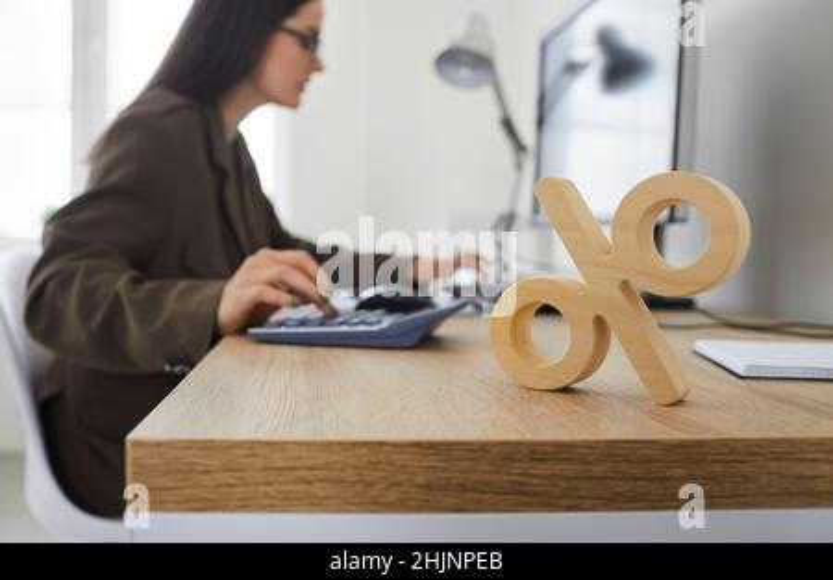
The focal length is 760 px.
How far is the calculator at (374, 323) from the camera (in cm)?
63.1
